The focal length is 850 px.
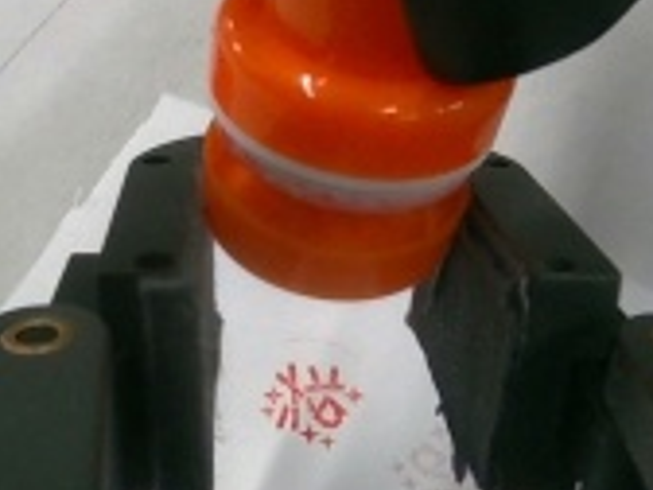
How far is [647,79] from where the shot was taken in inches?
7.85

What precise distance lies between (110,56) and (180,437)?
5.60 inches

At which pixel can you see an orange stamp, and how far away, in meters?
(340,157), 0.072 meters

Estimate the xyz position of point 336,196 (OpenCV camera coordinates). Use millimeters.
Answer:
(1, -4, 75)

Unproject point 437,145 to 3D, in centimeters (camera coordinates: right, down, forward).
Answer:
(0.9, -0.8, 7.2)

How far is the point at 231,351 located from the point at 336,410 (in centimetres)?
2.2

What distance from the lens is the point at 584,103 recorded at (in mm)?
194

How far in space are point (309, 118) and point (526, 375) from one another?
0.094 ft

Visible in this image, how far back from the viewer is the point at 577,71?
19.9 cm

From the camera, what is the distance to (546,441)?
0.249 ft

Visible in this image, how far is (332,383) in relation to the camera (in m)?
0.150

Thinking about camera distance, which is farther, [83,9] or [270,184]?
[83,9]

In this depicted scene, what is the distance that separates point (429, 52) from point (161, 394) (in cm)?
3.5

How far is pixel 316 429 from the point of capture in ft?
0.475

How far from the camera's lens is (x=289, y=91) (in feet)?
0.232

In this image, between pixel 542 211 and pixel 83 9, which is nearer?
pixel 542 211

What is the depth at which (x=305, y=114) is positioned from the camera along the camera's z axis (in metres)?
0.071

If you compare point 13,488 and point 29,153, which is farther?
point 29,153
